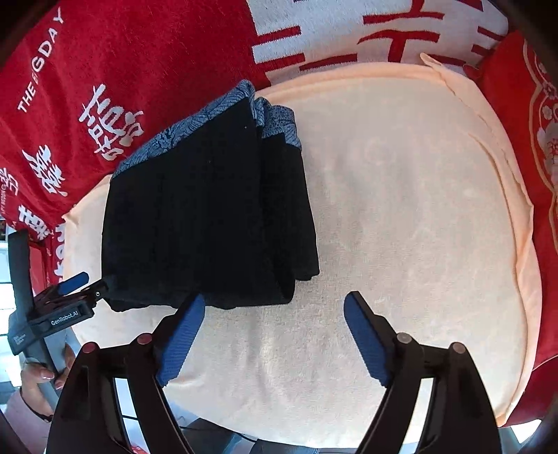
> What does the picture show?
A gripper with blue fingertips is over a pale surface where a folded black garment with a blue patterned edge lies, with red patterned fabric around it.
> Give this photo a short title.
Folded dark garment below a gripper
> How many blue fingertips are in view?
Two
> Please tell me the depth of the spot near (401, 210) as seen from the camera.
160 mm
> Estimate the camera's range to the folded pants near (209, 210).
157 mm
